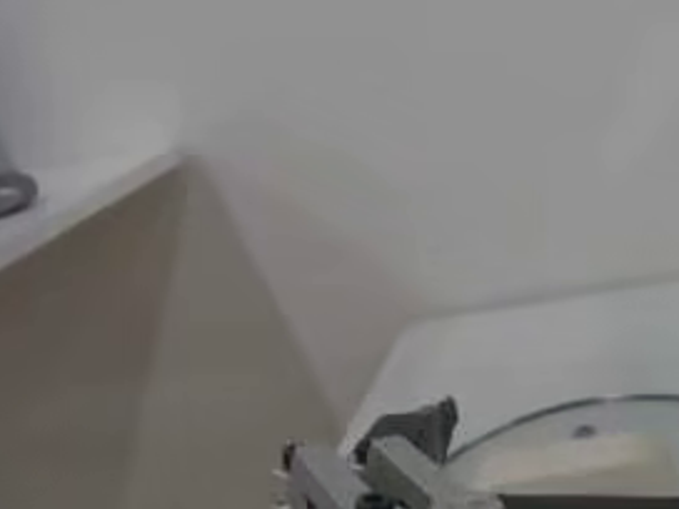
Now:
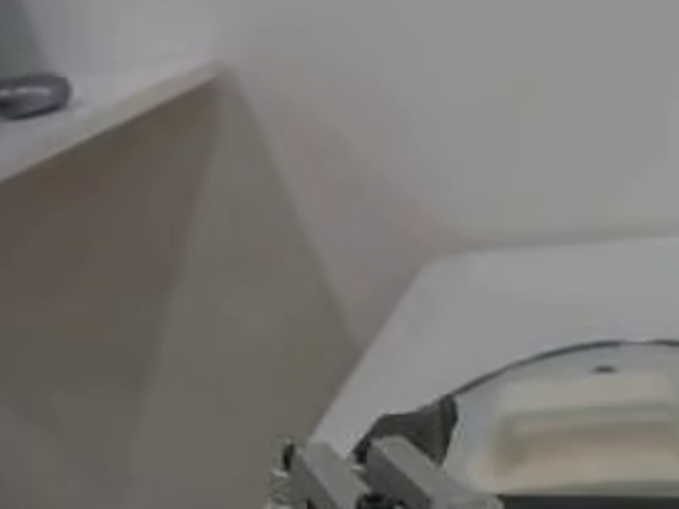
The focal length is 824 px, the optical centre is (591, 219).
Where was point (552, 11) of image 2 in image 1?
[512, 77]
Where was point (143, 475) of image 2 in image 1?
out of view
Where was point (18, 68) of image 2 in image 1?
out of view
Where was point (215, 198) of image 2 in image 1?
[188, 282]
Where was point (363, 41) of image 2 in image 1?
[327, 118]
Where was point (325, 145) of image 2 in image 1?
[296, 223]
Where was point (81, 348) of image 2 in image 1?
[56, 443]
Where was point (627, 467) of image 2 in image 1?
out of view
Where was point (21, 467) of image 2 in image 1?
out of view
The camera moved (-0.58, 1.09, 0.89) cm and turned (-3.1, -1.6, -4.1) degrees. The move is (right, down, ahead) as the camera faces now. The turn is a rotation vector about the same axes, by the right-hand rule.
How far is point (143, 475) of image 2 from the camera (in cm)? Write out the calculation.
Same point in image 1: out of view, so can't triangulate
Estimated depth ≈ 94.9 cm
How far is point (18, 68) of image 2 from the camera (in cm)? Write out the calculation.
Same point in image 1: out of view, so can't triangulate
Estimated depth ≈ 76.1 cm
